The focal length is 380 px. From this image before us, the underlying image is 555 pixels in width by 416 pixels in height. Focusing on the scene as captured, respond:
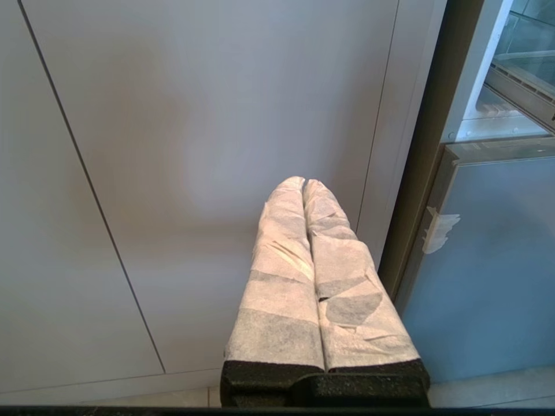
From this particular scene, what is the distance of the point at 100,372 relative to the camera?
937 millimetres

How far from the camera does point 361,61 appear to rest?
1.725ft

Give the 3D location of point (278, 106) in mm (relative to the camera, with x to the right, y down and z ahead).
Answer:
(1, -146, 546)

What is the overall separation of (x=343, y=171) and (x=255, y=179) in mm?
149

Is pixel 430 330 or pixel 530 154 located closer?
pixel 530 154

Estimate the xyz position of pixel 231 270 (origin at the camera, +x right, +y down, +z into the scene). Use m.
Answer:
(-0.093, 0.127, 0.758)

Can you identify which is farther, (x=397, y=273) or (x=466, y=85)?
(x=397, y=273)

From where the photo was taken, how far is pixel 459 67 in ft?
1.799

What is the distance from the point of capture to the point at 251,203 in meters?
0.652

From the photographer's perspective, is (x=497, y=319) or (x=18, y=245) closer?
(x=18, y=245)

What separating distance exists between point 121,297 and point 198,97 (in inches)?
18.33

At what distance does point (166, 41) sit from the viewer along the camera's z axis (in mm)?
461

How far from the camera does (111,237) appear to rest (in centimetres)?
65.1

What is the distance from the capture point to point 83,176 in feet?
1.836

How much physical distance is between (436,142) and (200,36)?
399mm

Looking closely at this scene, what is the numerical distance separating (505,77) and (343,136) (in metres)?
0.251

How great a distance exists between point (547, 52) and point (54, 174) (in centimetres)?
78.8

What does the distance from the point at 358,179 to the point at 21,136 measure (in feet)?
1.688

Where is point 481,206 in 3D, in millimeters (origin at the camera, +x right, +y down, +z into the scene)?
(338, -2, 631)

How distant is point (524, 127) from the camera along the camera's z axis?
61.9 cm

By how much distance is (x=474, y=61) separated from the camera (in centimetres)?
54.1
